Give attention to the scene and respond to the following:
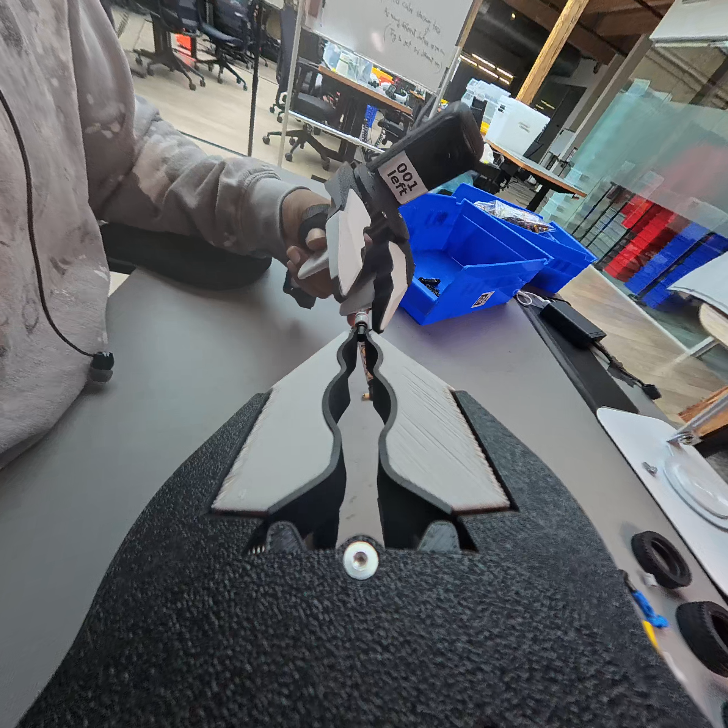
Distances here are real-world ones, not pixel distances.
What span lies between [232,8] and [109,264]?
5.309 m

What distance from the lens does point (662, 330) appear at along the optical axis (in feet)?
11.189

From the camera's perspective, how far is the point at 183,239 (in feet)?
1.125

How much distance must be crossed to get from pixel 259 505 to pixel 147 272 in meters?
0.344

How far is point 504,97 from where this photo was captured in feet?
11.549

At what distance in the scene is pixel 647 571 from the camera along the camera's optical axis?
0.880 feet

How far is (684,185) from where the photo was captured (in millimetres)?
3529

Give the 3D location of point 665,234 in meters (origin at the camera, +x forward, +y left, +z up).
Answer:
(3.849, -3.797, 1.627)

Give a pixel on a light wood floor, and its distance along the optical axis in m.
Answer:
(219,107), 3.222 m

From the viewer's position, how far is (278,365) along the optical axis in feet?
0.951

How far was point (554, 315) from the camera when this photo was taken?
0.581 meters

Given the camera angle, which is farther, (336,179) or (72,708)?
(336,179)

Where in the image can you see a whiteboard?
(393, 35)

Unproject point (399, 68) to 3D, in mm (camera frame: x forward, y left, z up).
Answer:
(1892, -220, 1828)

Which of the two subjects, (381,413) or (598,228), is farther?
(598,228)

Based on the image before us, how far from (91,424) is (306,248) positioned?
0.658ft

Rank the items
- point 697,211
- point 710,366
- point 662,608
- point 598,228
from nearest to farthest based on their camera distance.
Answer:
point 662,608, point 710,366, point 697,211, point 598,228

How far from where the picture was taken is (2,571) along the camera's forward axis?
0.146 m

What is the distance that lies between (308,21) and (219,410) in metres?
2.445
